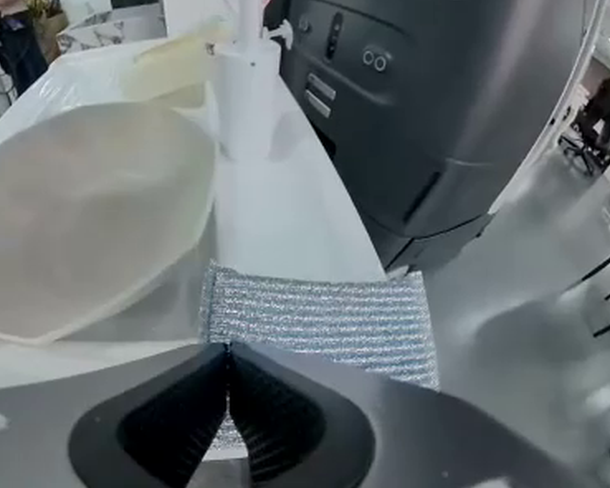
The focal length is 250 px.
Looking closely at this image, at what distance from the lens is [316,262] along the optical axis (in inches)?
7.41

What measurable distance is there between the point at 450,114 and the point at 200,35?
0.407m

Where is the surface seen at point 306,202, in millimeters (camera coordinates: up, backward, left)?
(35, -216, -2)

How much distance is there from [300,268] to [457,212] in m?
0.469

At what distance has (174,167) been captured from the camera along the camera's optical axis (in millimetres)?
243

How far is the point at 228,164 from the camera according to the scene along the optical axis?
23.1cm

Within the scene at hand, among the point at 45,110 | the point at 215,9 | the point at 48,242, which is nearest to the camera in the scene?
the point at 48,242

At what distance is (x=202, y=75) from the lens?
0.336 m

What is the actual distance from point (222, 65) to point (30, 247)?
0.927ft

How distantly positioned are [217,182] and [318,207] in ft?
0.313

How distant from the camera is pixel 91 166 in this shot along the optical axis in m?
0.231

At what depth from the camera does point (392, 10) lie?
0.941 feet

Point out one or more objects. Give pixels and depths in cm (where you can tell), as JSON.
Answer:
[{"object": "scrubber", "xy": [323, 323]}, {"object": "pan", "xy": [73, 224], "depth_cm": 20.4}]

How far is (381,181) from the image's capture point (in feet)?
1.525

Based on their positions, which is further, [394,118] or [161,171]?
[394,118]

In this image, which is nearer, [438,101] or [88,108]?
[88,108]

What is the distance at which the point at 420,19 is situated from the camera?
268 mm

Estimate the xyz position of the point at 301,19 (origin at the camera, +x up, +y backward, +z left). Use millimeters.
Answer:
(497, -445, -26)
